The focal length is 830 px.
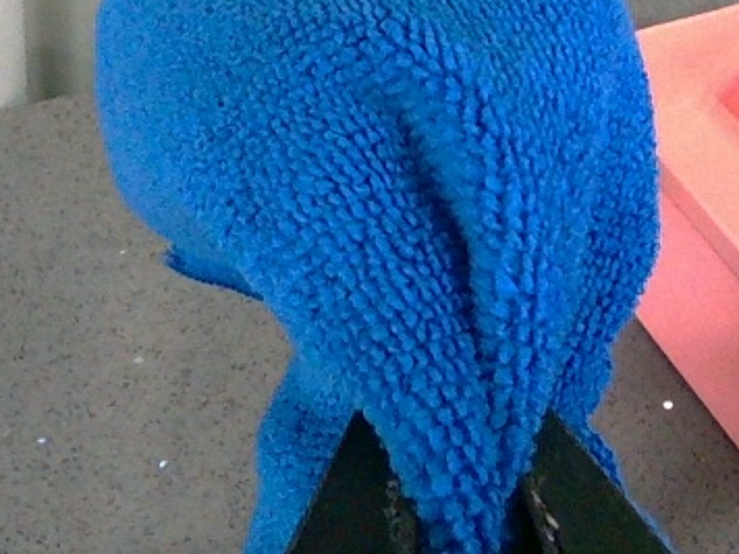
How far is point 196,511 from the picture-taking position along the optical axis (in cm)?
39.5

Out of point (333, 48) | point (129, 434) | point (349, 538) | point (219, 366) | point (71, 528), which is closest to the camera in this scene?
point (349, 538)

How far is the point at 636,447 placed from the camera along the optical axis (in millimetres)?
461

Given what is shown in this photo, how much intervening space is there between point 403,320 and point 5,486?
1.163 ft

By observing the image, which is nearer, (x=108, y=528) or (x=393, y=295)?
(x=393, y=295)

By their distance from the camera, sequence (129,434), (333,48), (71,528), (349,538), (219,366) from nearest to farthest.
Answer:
(349,538)
(333,48)
(71,528)
(129,434)
(219,366)

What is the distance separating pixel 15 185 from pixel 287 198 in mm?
438

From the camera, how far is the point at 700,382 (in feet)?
1.538

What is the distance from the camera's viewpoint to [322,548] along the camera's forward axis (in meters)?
0.068

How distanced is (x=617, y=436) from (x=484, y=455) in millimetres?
414

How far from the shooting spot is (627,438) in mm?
462

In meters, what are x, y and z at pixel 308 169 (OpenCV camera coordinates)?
(-0.006, -0.011, 0.084)

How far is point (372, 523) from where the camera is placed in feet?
0.229

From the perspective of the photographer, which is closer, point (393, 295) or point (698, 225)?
point (393, 295)

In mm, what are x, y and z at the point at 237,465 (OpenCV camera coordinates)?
(-65, 92, 414)

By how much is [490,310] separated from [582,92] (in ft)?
0.113

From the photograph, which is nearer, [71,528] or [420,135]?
[420,135]

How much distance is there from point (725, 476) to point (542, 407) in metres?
0.435

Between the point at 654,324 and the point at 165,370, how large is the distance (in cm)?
27.4

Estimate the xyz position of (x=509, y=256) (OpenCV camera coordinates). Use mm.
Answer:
(13, -2, 80)

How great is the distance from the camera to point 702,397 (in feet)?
1.556

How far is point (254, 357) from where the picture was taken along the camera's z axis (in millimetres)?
451

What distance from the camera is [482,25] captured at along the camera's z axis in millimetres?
96
